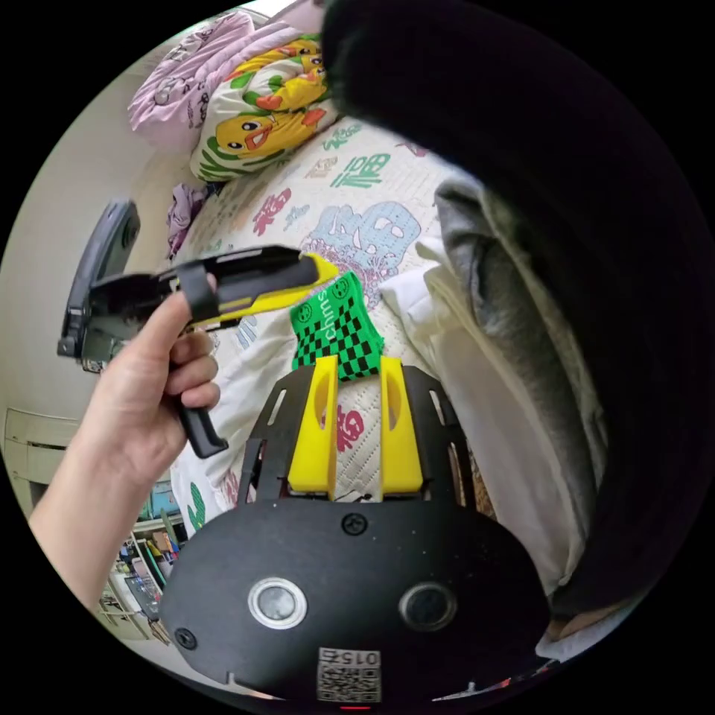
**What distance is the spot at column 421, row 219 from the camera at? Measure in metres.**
It's 0.202 metres away.

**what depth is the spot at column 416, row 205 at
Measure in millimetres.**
Depth: 207 millimetres.

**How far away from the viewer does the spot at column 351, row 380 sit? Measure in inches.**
8.4 inches.

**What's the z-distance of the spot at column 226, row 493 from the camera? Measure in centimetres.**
Approximately 34.4 centimetres.

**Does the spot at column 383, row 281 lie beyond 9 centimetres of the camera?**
Yes.

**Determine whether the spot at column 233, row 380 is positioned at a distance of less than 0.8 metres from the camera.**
Yes.

